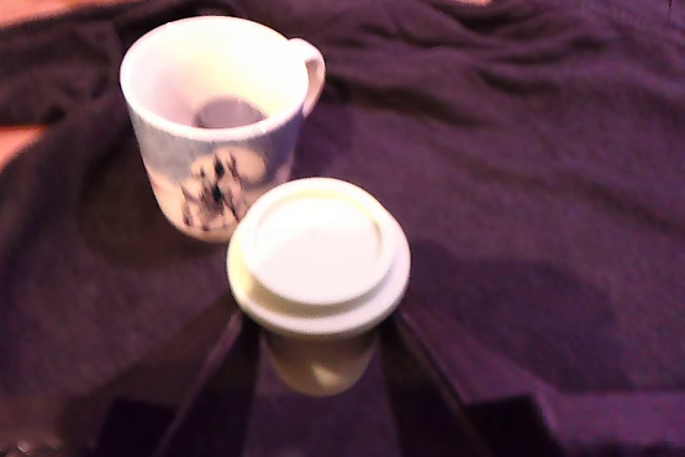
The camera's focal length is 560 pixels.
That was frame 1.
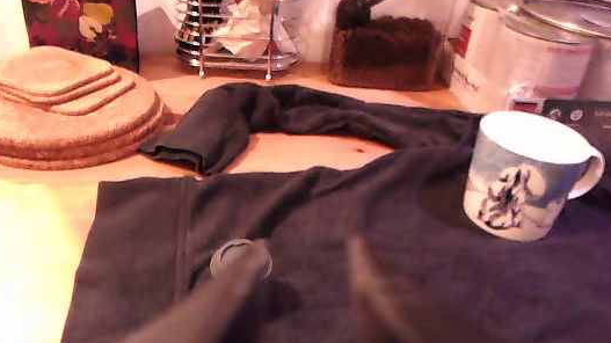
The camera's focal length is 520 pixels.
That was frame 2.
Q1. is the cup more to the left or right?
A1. right

